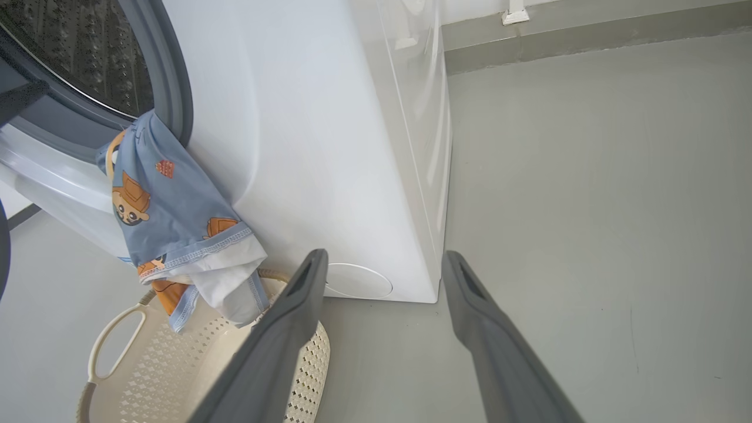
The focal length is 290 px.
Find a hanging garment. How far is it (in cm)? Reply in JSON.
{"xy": [164, 211], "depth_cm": 28.0}
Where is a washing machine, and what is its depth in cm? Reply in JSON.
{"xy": [305, 147], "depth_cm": 21.7}
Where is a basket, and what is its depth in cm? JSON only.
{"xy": [316, 352], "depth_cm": 35.0}
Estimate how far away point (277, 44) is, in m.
0.162
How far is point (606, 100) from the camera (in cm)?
56.4
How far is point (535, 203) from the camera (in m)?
0.468
